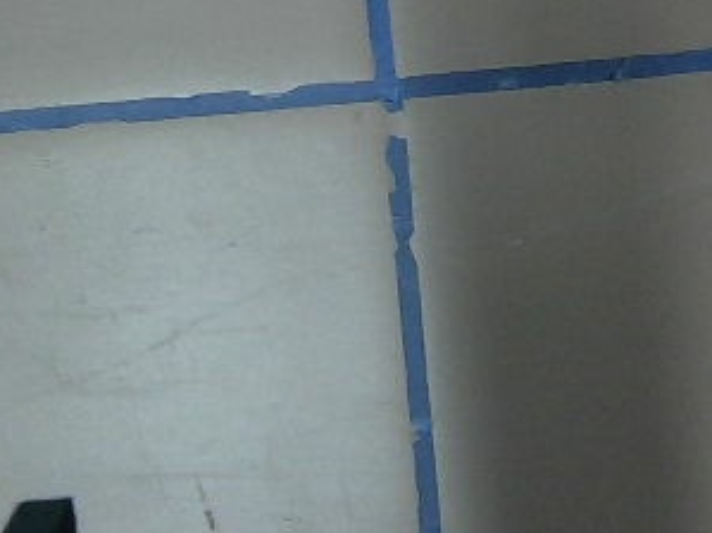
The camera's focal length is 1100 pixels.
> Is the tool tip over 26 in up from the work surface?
no
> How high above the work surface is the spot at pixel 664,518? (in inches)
0.0
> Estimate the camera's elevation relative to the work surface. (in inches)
19.7
